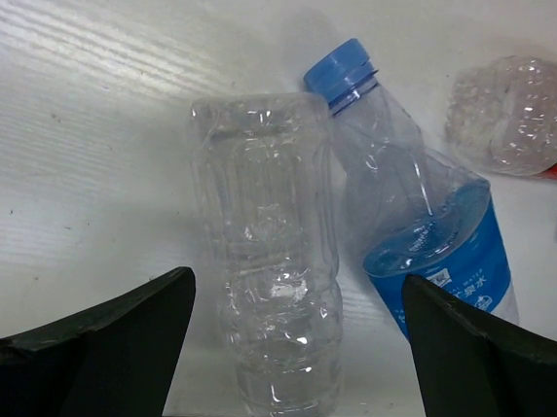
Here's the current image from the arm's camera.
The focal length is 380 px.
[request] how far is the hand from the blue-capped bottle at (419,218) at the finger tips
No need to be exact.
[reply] 3 in.
